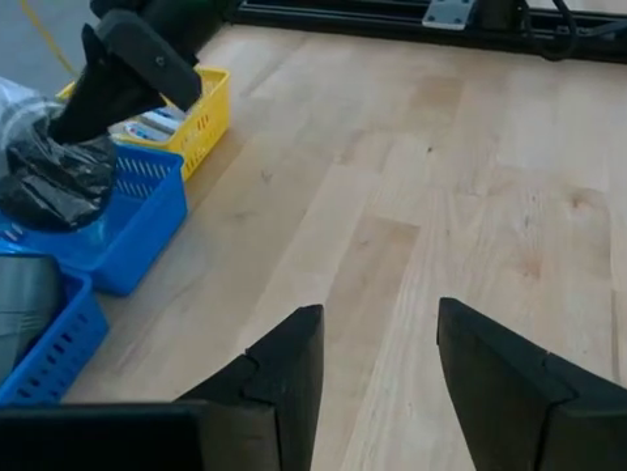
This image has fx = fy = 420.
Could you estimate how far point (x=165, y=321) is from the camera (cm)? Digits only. 30.8
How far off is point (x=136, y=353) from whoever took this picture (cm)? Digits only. 29.4
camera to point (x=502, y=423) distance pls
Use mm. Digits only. 70
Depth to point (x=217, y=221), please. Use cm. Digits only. 36.3
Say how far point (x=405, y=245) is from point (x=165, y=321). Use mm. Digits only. 186
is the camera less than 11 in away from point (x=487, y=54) no
